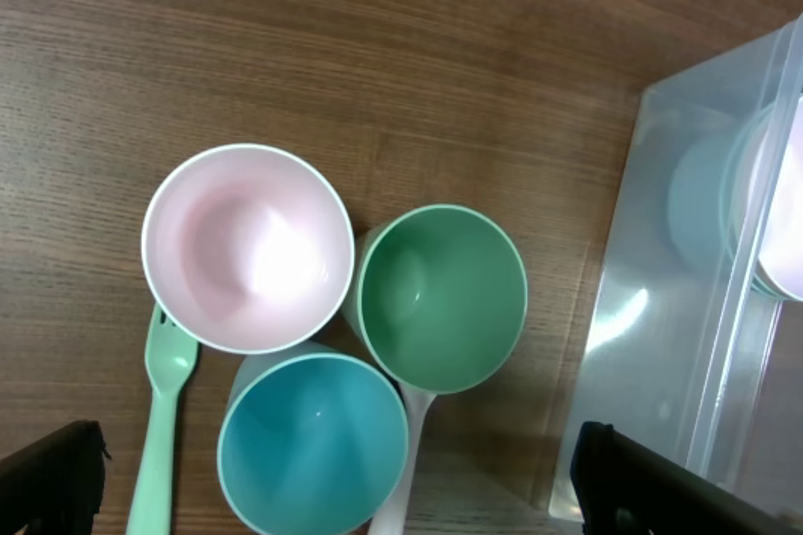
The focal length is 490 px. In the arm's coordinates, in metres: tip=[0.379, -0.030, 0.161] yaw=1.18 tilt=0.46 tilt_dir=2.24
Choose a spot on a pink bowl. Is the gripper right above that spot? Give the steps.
Pink bowl: at (247, 247)
Going straight down, the gripper lands at: (282, 348)
Error right in the image ≈ -0.009 m
Error up in the image ≈ 0.037 m
Image right, in the arm's axes = (cos(yaw), sin(yaw)) = (cos(1.18), sin(1.18)) = (0.381, 0.925)
Image up, in the arm's axes = (-sin(yaw), cos(yaw)) = (-0.925, 0.381)
Move = error right × image right + error up × image up = -0.009 × (0.381, 0.925) + 0.037 × (-0.925, 0.381) = (-0.038, 0.006) m
New position = tip + move = (0.379, -0.030) + (-0.038, 0.006) = (0.341, -0.024) m
Length of the move = √((-0.038)² + 0.006²) = 0.038 m
Lined up (within 0.02 m)? 0.038 ≥ 0.02, so no
